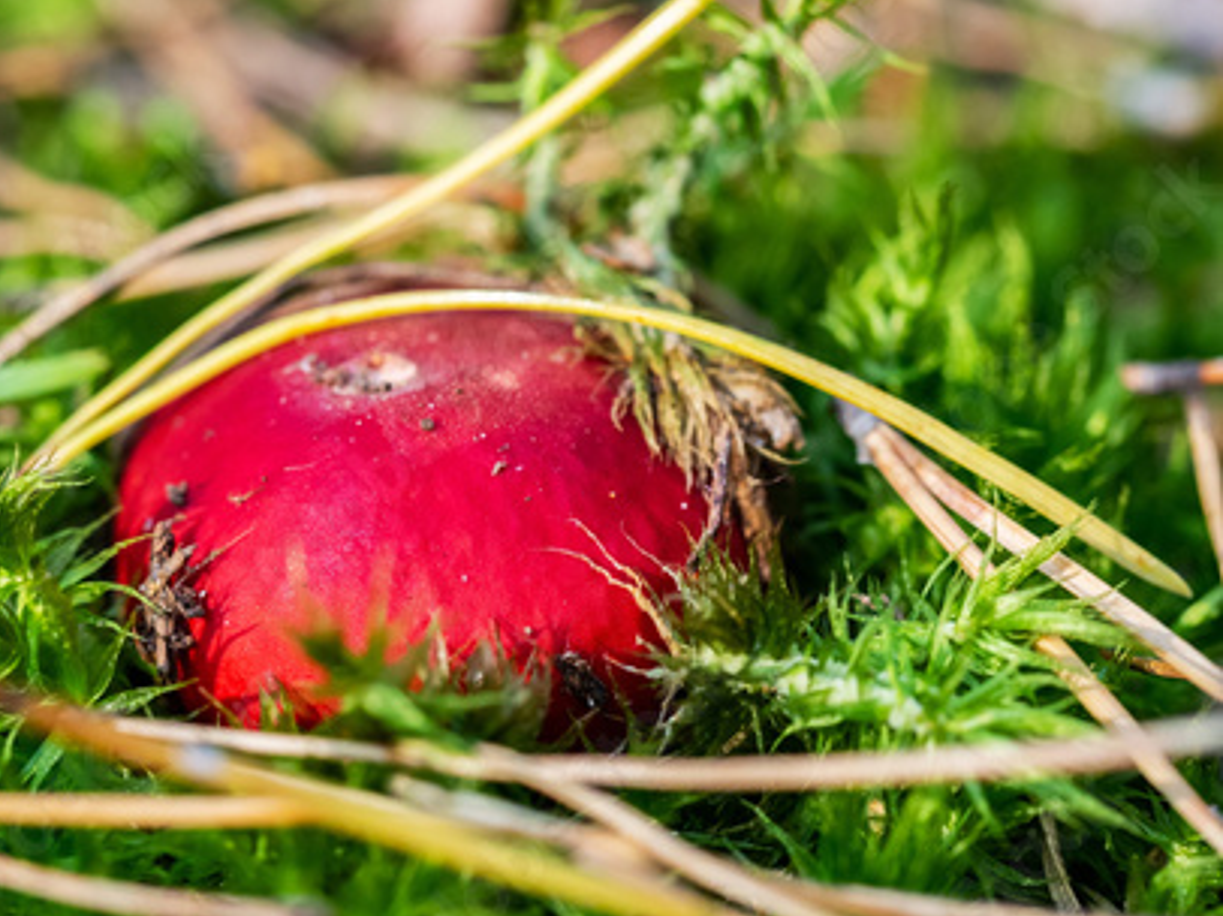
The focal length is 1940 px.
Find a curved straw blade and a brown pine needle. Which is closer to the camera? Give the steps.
Curved straw blade: pixel (637, 317), depth: about 9.0 cm
Brown pine needle: pixel (185, 242), depth: about 11.1 cm
Compare the depths: 9.0 < 11.1
Closer to the camera: curved straw blade
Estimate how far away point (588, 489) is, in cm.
8.9
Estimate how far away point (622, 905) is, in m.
0.08
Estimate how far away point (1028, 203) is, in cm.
13.9
